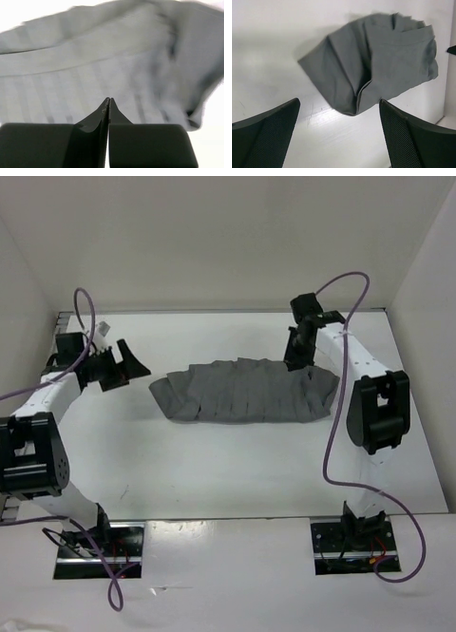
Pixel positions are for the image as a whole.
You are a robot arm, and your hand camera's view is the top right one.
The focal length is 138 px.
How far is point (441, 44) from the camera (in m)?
0.629
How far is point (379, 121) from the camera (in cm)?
39.6
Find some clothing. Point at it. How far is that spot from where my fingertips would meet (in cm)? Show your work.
Where the fingertips would meet: at (338, 100), depth ≈ 14.9 cm
Clothing: at (379, 66), depth ≈ 30.7 cm
Forward = object depth - fingertip depth = 30.7 - 14.9 = 15.8 cm
Right of the fingertips ≈ 8.5 cm
Down from the fingertips ≈ -5.9 cm
Distance = √(forward² + right² + down²) = √(15.8² + 8.5² + (-5.9)²) = 18.9 cm
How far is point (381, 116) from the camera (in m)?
0.139
